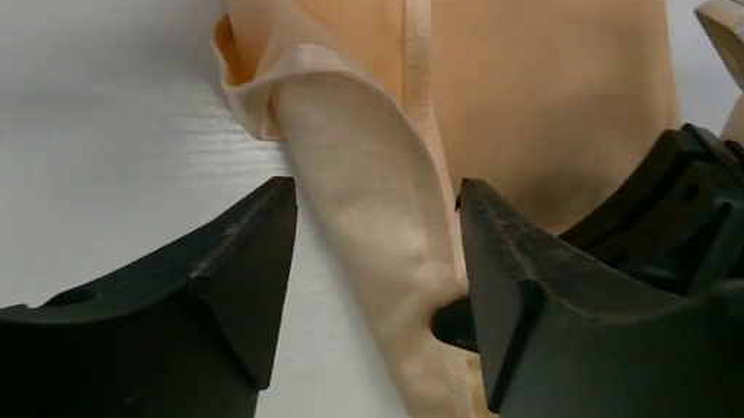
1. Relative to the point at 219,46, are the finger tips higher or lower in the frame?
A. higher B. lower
B
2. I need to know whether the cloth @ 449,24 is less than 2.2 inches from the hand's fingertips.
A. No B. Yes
A
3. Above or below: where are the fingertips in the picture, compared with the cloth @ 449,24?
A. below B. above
A
